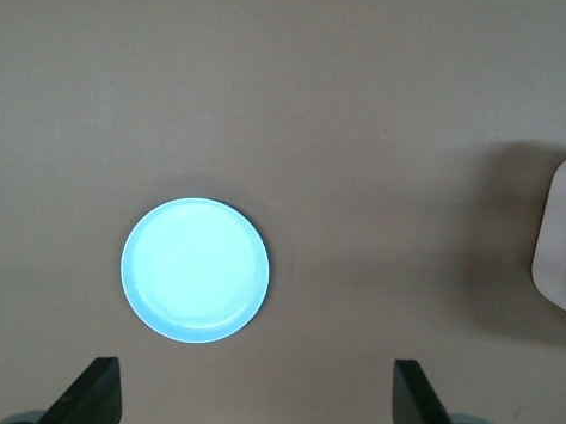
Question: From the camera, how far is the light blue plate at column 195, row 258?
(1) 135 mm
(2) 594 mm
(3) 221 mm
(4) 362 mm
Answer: (2)

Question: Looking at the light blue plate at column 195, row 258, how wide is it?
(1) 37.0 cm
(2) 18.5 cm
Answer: (2)

